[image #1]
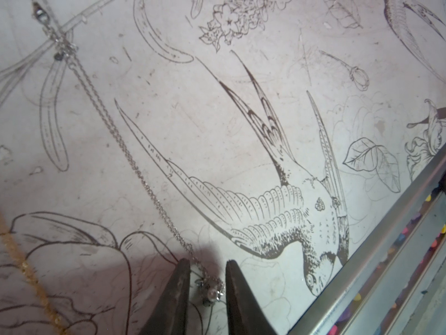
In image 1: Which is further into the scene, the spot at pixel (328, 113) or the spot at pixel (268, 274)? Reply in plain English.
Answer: As for the spot at pixel (328, 113) and the spot at pixel (268, 274), the farther away is the spot at pixel (328, 113).
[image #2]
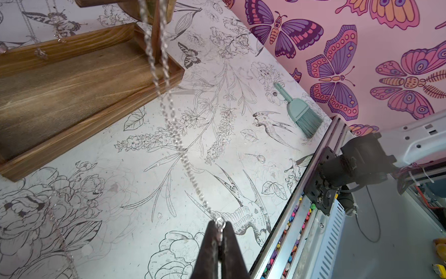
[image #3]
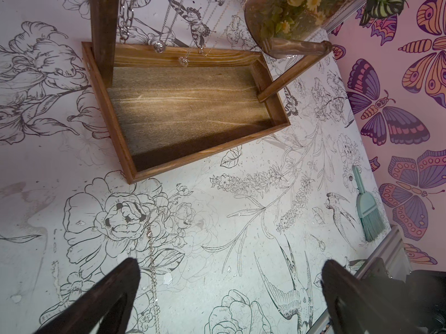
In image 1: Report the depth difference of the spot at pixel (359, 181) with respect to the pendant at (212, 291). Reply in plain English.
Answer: Measured from the camera, the spot at pixel (359, 181) sits behind the pendant at (212, 291) by 51 millimeters.
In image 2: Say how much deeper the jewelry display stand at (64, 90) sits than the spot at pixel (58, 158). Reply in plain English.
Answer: Measured from the camera, the jewelry display stand at (64, 90) sits behind the spot at pixel (58, 158) by 39 millimeters.
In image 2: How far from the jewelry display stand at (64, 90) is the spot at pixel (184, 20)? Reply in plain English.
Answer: The direct distance between the spot at pixel (184, 20) and the jewelry display stand at (64, 90) works out to 389 millimeters.
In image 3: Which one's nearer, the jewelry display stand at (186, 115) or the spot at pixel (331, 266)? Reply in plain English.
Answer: Of the spot at pixel (331, 266) and the jewelry display stand at (186, 115), the one nearer the lens is the spot at pixel (331, 266).
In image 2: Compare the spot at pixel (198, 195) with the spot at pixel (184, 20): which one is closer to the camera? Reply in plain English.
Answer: Between the spot at pixel (198, 195) and the spot at pixel (184, 20), the one that comes first in depth is the spot at pixel (198, 195).
